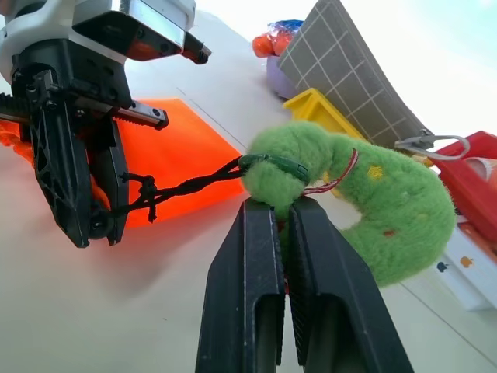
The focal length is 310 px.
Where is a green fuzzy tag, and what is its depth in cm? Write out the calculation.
Position in the image: (365, 202)
Endpoints: (264, 131), (442, 254)
Size in pixels = √((442 - 264)² + (254 - 131)²) = 216 px
Real size ≈ 7.2 cm
Depth = focal length · real size / size in pixels = 310 · 7.2 / 216 = 10.3 cm
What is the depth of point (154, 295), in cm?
18.6
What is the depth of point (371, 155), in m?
0.108
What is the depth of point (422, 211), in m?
0.101
